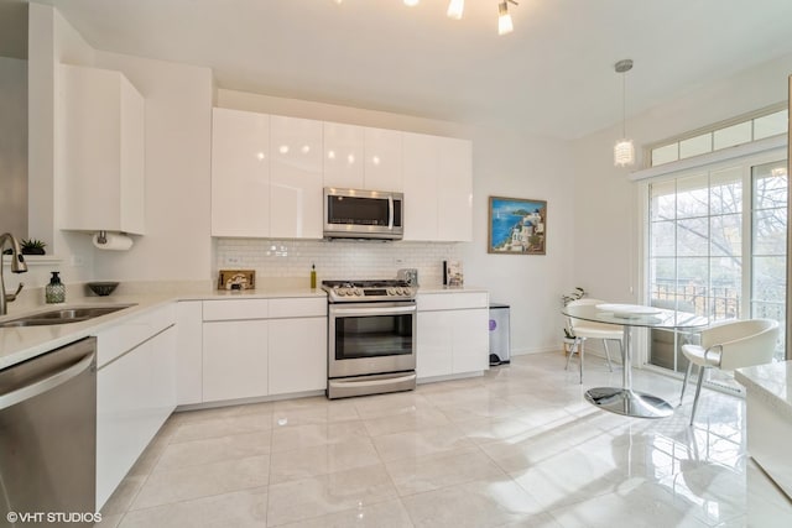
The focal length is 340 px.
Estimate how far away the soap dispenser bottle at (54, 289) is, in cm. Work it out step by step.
Edge pixels: (55, 271), (55, 304)
Physical size ≈ 20.4 cm
Size in pixels = 304 - 271 = 33 px
Depth = focal length * physical size / size in pixels = 340 * 20.4 / 33 = 210.2 cm
